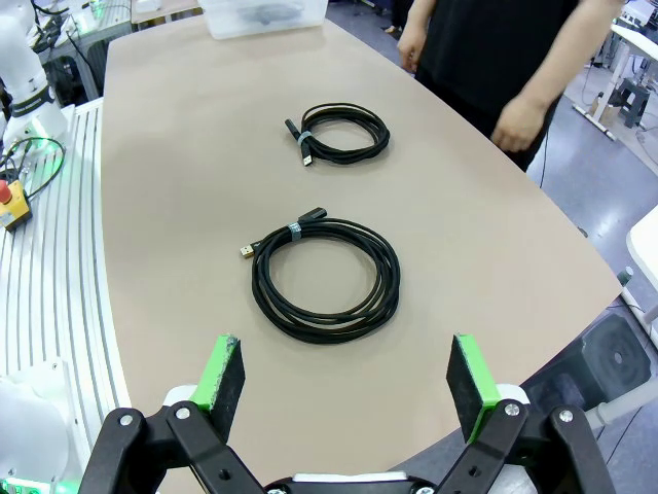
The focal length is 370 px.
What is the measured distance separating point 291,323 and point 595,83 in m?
4.436

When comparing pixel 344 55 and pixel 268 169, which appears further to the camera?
pixel 344 55

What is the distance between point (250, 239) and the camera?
16.53 inches

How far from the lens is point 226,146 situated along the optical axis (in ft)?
1.703

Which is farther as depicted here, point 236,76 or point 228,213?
point 236,76

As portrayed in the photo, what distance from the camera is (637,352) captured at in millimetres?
810

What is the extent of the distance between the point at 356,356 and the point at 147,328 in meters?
0.213

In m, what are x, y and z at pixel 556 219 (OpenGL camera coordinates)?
(0.326, 0.052, -0.466)

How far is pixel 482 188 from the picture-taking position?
491 millimetres

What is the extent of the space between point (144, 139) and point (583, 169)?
2.527 meters

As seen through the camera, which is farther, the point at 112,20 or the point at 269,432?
the point at 112,20

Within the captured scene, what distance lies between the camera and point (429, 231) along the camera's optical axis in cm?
44.0

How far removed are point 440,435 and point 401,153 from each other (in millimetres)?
384

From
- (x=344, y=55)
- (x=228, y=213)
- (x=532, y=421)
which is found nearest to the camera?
(x=532, y=421)

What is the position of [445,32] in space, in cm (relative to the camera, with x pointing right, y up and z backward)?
(25.4, 49.3, -69.3)

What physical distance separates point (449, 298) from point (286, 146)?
1.027 ft

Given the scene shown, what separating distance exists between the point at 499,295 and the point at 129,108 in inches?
26.87

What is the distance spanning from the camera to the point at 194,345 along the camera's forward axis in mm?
340

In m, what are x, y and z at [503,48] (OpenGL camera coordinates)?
(0.352, 0.421, -0.620)

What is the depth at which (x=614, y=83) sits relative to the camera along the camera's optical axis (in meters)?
2.067

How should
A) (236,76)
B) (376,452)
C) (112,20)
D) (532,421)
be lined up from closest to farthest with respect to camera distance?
(532,421), (376,452), (236,76), (112,20)

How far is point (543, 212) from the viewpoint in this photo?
0.471 m

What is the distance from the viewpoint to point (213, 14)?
0.702 m
